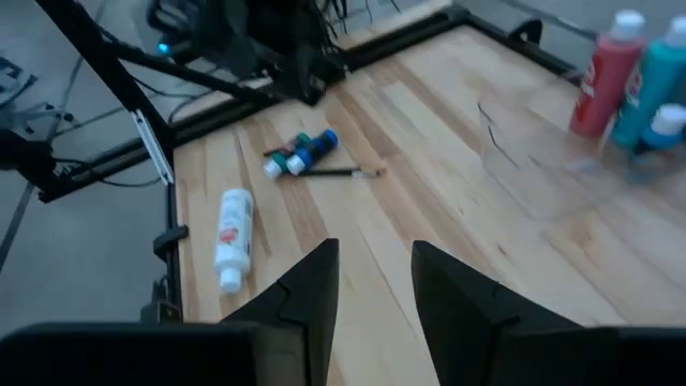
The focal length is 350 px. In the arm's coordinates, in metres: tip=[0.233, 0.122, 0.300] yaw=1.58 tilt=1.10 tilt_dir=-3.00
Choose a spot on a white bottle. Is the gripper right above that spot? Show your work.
White bottle: at (230, 241)
Where the gripper would land: below the image
Offset right in the image ~ -0.238 m
Offset up in the image ~ 0.213 m
Image right, in the arm's axes = (cos(yaw), sin(yaw)) = (cos(1.58), sin(1.58)) = (-0.009, 1.000)
Image up, in the arm's axes = (-sin(yaw), cos(yaw)) = (-1.000, -0.009)
Move = offset right * image right + offset up * image up = -0.238 * (-0.009, 1.000) + 0.213 * (-1.000, -0.009) = (-0.211, -0.240) m
New position = tip + move = (0.233, 0.122) + (-0.211, -0.240) = (0.022, -0.118) m
Distance to move = sqrt((-0.211)**2 + (-0.240)**2) = 0.320 m
Lined up (within 0.02 m)? 0.320 >= 0.02, so no
